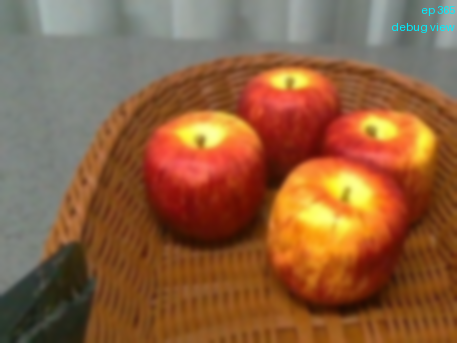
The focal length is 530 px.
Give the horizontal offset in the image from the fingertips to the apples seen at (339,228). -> I'd say 0.031 m to the right.
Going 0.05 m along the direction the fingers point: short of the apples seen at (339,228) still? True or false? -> True
